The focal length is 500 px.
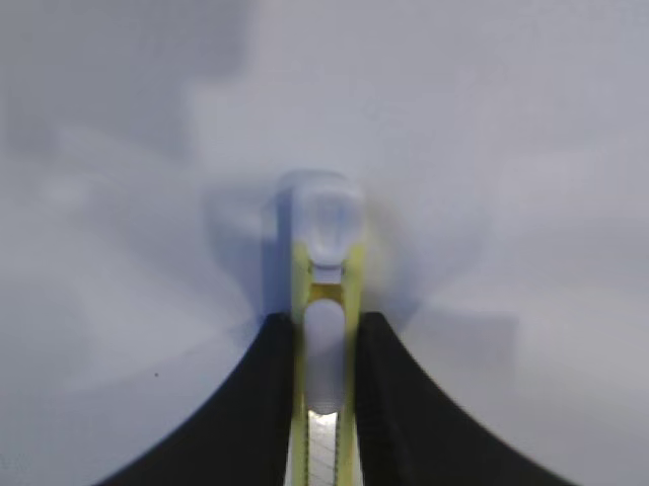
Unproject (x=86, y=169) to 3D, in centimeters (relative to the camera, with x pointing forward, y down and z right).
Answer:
(10.9, -1.2, -5.2)

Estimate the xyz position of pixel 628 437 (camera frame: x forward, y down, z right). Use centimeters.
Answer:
(12.8, 5.5, 7.7)

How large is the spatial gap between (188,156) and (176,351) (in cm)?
4.8

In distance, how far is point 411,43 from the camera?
0.333 feet

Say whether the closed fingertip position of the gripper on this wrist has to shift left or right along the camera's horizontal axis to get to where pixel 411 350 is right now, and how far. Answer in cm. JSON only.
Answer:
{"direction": "right", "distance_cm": 2.2}

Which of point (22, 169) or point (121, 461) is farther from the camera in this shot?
point (121, 461)

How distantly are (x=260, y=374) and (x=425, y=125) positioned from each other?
0.060m

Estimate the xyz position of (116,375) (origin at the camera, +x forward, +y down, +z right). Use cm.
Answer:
(12.2, 3.7, -5.1)

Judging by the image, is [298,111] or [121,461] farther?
[121,461]

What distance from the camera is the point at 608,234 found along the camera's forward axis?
11.2 cm

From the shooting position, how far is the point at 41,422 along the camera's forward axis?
0.126 metres

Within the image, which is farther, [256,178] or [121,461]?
[121,461]

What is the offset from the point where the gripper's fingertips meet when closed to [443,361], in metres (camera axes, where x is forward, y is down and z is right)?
(0.000, 0.008, 0.030)

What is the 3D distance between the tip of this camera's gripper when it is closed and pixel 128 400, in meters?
0.051

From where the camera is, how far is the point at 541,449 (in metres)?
0.128

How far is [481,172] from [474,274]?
24 millimetres

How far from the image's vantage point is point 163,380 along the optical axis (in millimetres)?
123

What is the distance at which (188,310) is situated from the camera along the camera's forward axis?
0.386 feet

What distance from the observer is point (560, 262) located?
0.114 m

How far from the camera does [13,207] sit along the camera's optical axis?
11.1 centimetres

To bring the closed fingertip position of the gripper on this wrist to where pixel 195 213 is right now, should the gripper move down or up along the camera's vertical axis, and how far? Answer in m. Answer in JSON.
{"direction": "up", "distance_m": 0.028}

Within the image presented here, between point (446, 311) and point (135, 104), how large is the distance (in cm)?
8.3

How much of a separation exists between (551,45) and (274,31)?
56 millimetres

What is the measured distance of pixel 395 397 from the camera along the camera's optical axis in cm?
8.1

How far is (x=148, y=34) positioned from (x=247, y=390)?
0.072 meters
